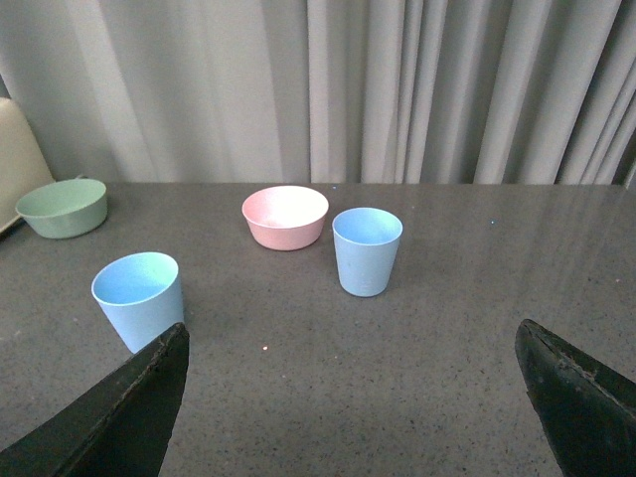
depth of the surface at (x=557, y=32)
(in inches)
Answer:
22.9 in.
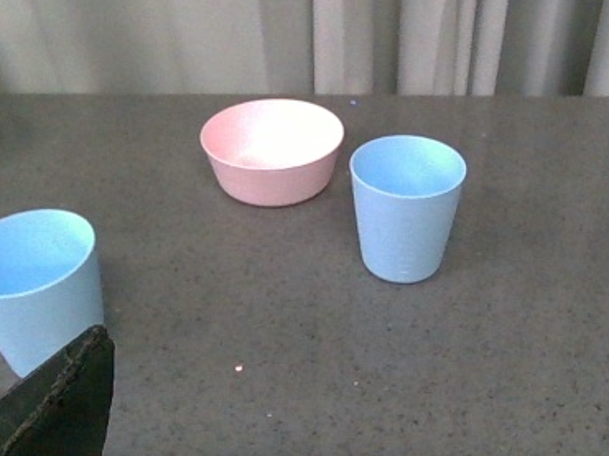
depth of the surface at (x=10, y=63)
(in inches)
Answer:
28.6 in.
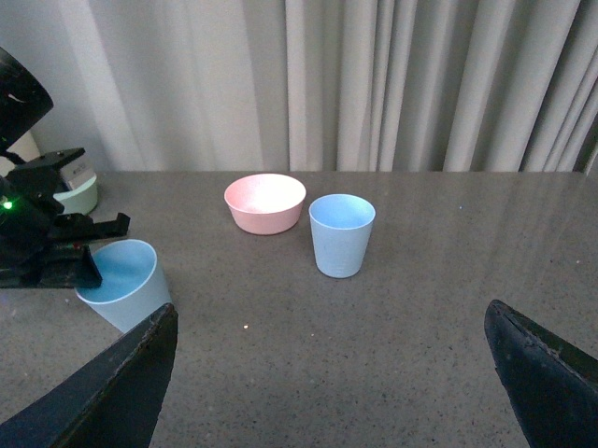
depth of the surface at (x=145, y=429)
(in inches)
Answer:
3.2 in.
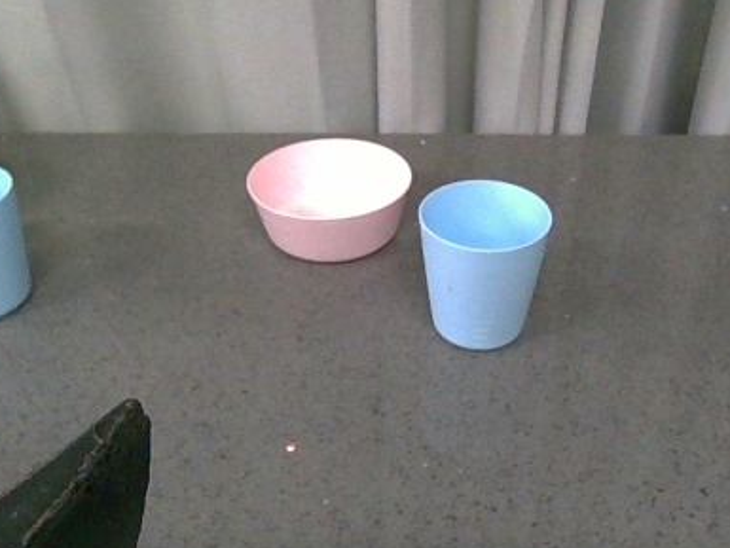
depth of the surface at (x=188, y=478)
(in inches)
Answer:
15.3 in.
